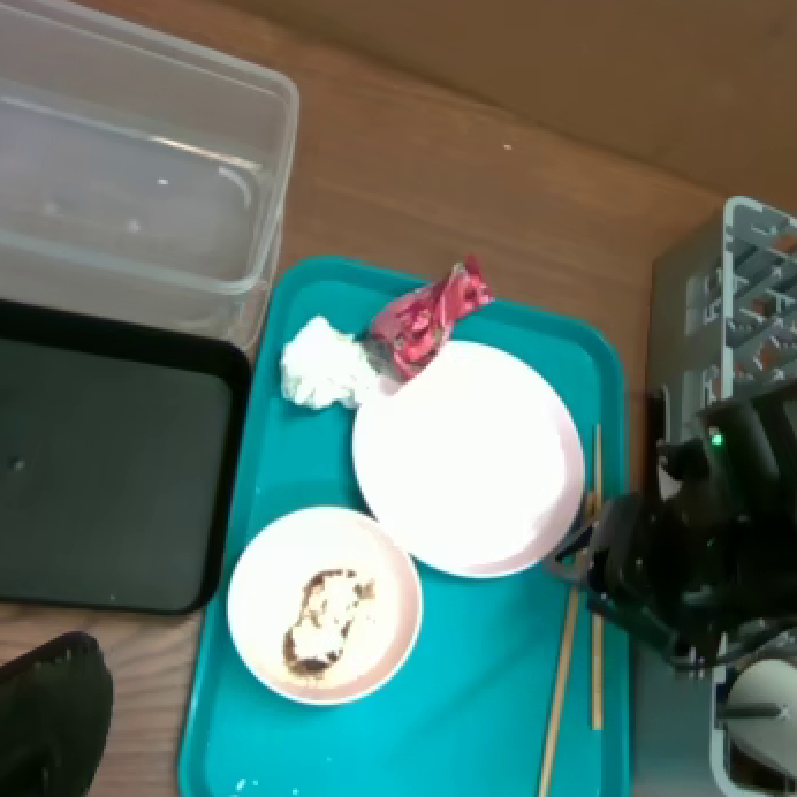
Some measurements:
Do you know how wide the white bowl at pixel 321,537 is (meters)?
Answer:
0.121 meters.
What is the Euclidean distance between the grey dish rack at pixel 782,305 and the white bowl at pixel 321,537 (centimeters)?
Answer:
50.6 centimeters.
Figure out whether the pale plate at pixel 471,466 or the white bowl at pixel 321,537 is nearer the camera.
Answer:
The white bowl.
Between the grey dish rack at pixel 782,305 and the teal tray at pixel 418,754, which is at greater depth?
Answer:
The grey dish rack.
